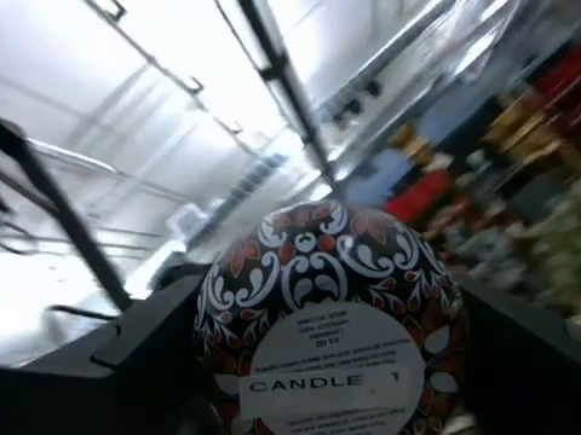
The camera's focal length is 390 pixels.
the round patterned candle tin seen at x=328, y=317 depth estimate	7.5 centimetres
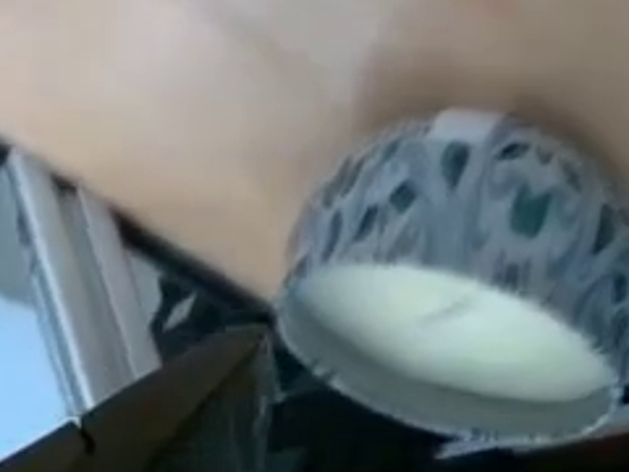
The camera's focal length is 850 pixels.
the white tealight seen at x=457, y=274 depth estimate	11.3 centimetres
